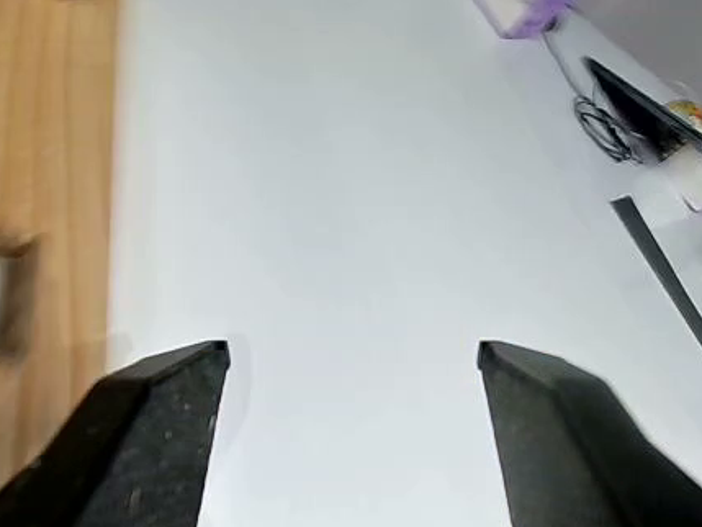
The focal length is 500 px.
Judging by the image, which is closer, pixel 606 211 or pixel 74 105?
pixel 74 105

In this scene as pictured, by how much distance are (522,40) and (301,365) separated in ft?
1.831

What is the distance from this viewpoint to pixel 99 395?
0.233ft

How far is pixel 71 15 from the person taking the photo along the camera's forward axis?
216 millimetres

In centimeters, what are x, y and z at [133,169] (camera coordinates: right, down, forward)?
(-7.9, -3.4, 19.1)

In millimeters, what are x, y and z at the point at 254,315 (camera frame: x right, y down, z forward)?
(-36, 20, 186)

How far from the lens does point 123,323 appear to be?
157 mm

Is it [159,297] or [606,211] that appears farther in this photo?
[606,211]

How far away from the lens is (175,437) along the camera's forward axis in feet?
0.255

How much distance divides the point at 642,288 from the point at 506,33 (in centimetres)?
30.9

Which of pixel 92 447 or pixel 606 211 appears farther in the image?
pixel 606 211

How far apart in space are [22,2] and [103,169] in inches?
3.05

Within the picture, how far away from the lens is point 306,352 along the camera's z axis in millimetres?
192

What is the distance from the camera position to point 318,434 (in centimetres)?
17.5

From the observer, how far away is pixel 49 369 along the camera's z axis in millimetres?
139

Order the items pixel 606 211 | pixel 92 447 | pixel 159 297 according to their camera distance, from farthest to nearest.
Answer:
pixel 606 211 > pixel 159 297 > pixel 92 447

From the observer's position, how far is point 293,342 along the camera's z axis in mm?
190

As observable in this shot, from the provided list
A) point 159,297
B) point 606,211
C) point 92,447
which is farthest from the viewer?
point 606,211

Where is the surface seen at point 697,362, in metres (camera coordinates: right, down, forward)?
(0.316, 0.090, 0.433)

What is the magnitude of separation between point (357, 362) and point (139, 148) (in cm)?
11.7

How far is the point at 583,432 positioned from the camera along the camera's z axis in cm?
6.2
